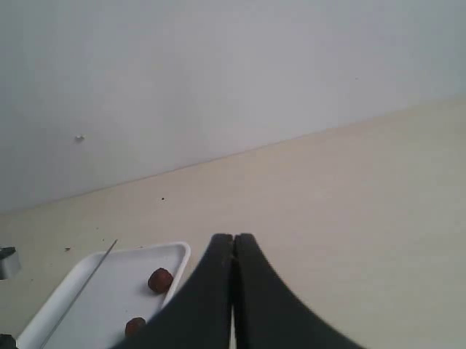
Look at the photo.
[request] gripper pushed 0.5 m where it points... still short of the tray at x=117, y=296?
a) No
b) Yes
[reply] a)
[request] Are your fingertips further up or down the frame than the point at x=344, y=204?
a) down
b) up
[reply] a)
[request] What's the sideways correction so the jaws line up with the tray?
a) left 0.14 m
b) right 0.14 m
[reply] a)
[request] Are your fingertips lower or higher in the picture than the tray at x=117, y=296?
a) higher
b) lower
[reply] a)
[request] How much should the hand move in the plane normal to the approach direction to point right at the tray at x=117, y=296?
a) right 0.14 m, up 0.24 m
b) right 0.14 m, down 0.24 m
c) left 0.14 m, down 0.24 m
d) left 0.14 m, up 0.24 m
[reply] c)
